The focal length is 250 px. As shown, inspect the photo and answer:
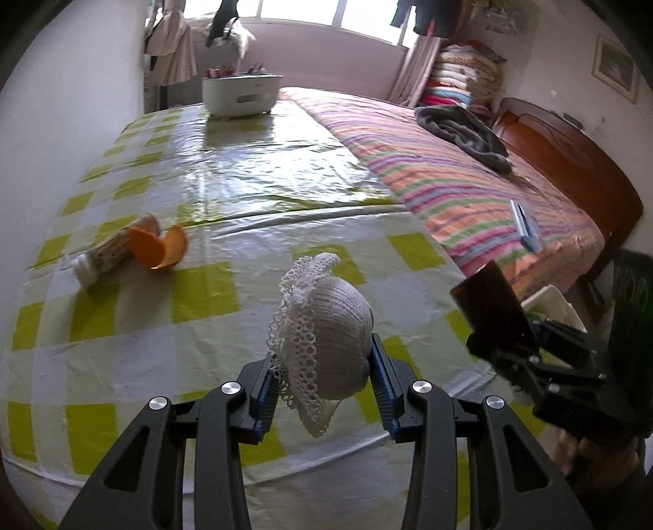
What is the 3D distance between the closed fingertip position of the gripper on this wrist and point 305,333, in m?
0.053

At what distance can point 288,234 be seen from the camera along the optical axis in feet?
0.830

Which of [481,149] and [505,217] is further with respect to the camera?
[481,149]

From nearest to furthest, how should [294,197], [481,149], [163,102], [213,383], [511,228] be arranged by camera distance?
[213,383] → [294,197] → [511,228] → [481,149] → [163,102]

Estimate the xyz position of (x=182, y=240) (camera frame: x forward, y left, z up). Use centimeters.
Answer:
(18.9, 12.4, 3.1)

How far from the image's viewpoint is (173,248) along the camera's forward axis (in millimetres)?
189

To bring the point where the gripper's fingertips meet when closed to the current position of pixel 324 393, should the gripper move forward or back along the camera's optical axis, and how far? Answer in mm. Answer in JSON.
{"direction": "back", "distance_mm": 48}

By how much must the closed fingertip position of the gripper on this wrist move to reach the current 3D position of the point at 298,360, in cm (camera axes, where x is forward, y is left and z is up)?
(-5.3, 0.9, 0.8)

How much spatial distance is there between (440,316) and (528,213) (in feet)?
1.197

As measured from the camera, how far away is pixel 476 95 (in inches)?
64.38

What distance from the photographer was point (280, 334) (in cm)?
8.4

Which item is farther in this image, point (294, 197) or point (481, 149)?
point (481, 149)

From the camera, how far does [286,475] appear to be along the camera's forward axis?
0.113 meters

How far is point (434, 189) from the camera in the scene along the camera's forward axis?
0.401m

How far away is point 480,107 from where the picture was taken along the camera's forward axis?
1.703 metres

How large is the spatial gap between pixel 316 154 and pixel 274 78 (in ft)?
1.083

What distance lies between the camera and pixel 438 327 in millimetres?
206

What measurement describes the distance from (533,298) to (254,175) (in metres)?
0.422

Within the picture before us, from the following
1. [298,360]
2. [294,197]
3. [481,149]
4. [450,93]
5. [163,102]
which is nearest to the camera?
[298,360]

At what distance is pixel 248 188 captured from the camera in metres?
0.300

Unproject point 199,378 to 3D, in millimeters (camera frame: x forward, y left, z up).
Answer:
(142, 85, -68)

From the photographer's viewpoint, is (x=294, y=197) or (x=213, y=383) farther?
(x=294, y=197)

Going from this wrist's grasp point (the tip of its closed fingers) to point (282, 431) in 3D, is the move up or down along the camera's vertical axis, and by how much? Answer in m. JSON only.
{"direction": "down", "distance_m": 0.061}

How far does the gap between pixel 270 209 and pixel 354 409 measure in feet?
0.742

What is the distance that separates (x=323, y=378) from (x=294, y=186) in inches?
11.32

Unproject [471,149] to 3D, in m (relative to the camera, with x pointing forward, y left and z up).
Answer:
(0.700, -0.521, 0.457)

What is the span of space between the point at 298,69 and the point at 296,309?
268.2cm
